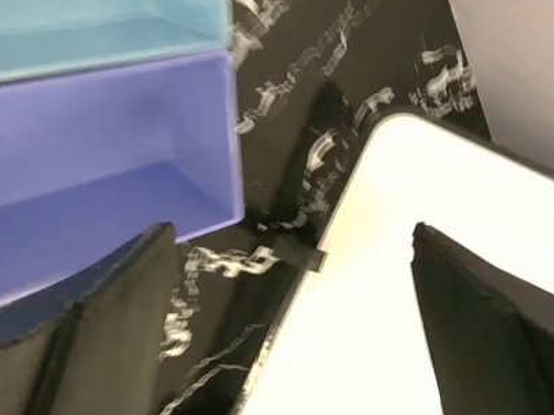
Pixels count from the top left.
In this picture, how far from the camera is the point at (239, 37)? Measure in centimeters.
27.7cm.
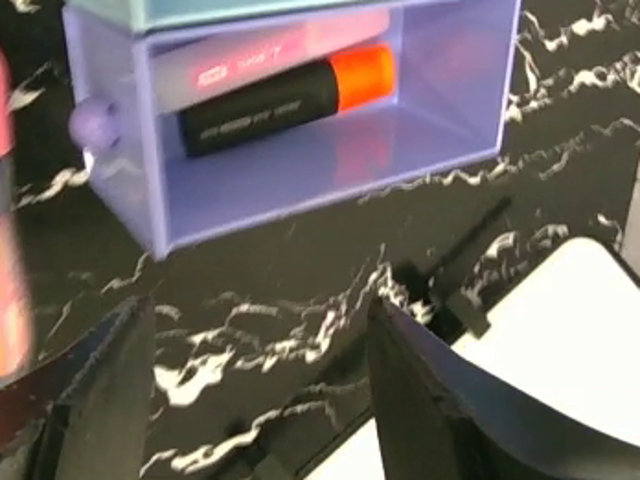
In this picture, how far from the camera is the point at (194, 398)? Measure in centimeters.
37.6cm.
